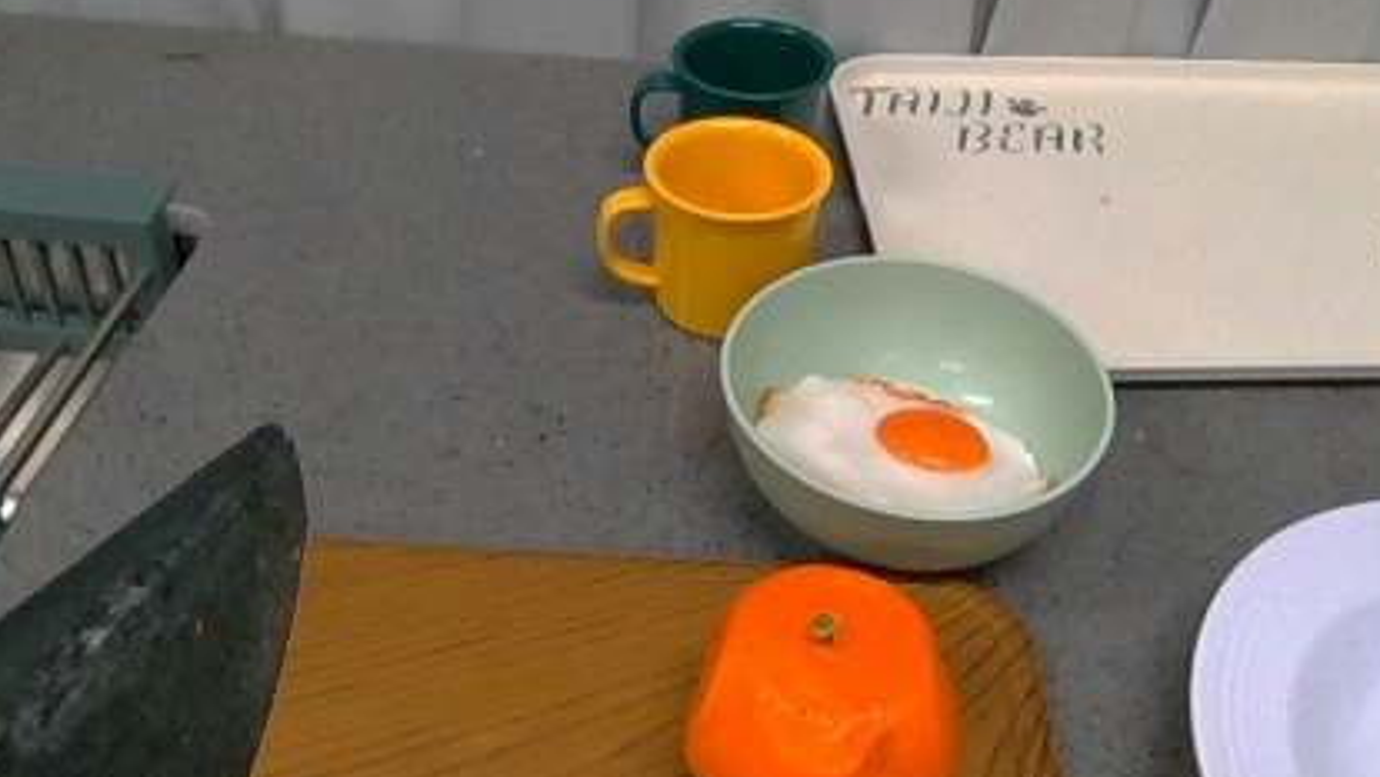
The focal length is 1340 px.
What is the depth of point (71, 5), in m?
0.779
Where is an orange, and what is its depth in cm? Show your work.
Location: (818, 738)
Endpoints: (703, 681), (956, 751)
Span in pixels = √((956 − 703)² + (751 − 681)²) = 263 px
Physical span ≈ 6.8 cm
Distance from the camera = focal length × physical span / span in pixels = 1340 × 6.8 / 263 = 34.6 cm
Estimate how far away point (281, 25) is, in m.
0.786
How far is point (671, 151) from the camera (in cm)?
56.1
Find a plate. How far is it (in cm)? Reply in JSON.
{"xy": [1235, 221], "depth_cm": 64.9}
